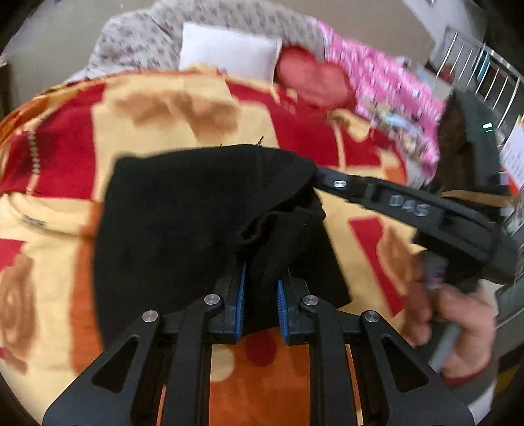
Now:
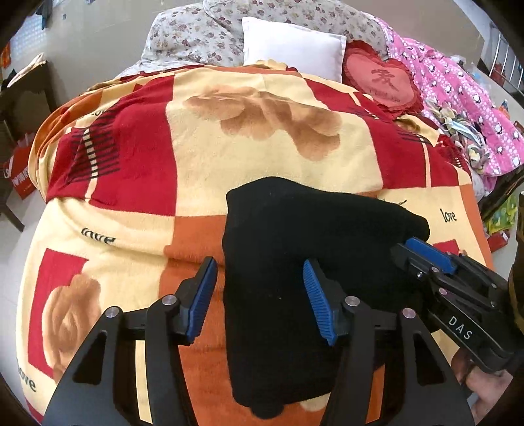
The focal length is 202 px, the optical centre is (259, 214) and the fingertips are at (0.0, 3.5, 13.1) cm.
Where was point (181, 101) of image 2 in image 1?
[107, 103]
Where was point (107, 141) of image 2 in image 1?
[47, 140]
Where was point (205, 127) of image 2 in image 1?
[123, 125]
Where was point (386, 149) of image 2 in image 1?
[290, 134]
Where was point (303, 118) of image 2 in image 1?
[203, 111]
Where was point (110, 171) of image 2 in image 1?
[47, 166]
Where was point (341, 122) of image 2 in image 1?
[242, 113]
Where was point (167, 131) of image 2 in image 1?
[93, 130]
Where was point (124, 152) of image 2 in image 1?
[59, 149]
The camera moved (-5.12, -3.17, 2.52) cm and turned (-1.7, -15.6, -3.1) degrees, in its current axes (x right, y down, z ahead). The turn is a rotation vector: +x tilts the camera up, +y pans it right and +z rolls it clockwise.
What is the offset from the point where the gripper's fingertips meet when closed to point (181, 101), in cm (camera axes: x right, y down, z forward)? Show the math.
Same point in image 1: (107, 103)
Lens distortion: too large to triangulate
Depth: about 20.8 cm
Right of the camera: about -9.7 cm
Down from the camera: about -14.1 cm
Offset = (right, down, depth) - fingertips = (-9.7, -14.1, 20.8) - (0.0, 3.5, 13.1) = (-9.7, -17.6, 7.7) cm
If I closed now, would that point be between the fingertips? no
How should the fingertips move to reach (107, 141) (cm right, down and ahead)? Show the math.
Same point in image 1: (47, 140)
Lens distortion: too large to triangulate
Depth: about 19.6 cm
Right of the camera: about -19.9 cm
Down from the camera: about -9.6 cm
Offset = (right, down, depth) - fingertips = (-19.9, -9.6, 19.6) - (0.0, 3.5, 13.1) = (-19.9, -13.1, 6.5) cm
If I closed now, would that point be between the fingertips? no
